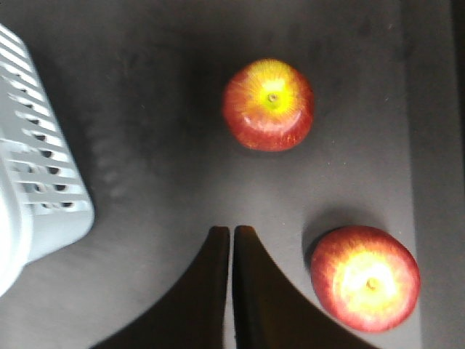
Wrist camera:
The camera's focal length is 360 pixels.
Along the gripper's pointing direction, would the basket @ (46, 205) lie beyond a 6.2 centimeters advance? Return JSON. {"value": true}
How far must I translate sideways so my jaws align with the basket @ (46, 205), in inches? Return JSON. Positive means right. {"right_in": -5.5}
